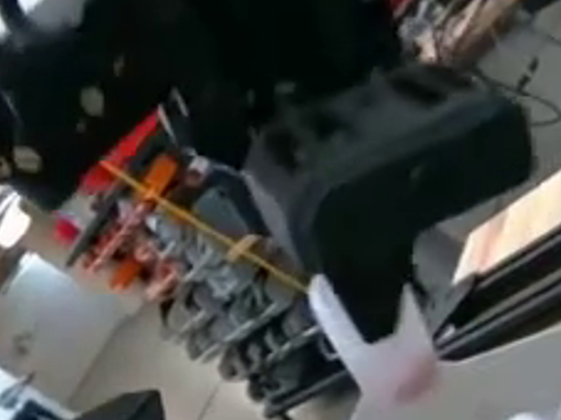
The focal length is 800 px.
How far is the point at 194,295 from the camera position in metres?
3.12

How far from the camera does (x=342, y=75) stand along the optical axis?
220mm

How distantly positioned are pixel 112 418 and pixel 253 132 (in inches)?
4.83

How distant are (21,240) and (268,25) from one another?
4615mm

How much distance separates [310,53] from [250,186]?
0.05 metres

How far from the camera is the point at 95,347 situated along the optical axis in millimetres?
4592

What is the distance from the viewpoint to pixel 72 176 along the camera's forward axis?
20.9cm

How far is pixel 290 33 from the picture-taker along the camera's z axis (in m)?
0.21

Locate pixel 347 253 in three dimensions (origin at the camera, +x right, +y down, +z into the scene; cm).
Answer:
(1.4, 0.9, 16.7)

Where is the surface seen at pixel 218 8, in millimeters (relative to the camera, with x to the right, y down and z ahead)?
(-15, -50, 209)

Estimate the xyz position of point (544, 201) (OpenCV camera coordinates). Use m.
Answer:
(0.207, -0.007, 0.612)

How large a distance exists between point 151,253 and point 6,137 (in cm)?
295.4

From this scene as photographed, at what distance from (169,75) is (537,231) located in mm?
438

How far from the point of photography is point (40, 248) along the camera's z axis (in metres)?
4.59

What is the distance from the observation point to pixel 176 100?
0.708ft

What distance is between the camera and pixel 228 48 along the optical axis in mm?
212

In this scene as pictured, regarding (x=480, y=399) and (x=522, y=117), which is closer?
(x=522, y=117)

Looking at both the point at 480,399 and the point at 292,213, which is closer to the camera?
the point at 292,213

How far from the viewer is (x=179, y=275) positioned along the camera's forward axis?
121.46 inches

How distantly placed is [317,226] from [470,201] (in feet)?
0.12
